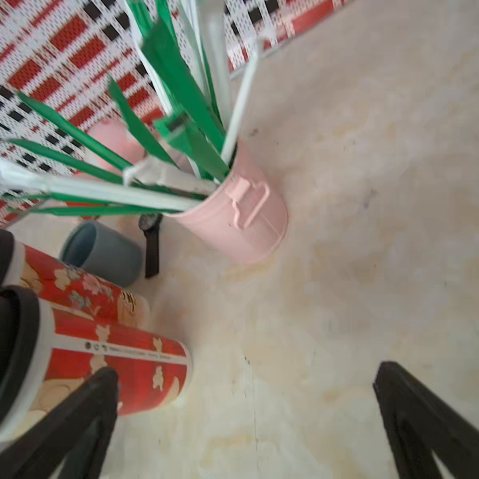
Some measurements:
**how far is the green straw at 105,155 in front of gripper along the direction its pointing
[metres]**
0.161 metres.

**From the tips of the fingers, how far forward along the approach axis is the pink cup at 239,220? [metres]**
0.151 metres.

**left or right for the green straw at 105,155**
Left.

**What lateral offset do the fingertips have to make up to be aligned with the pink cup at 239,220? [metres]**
0.007 metres to the left.

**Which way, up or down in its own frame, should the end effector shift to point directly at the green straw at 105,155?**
Up.

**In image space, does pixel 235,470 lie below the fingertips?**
Yes.

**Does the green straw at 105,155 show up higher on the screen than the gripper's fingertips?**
Yes.

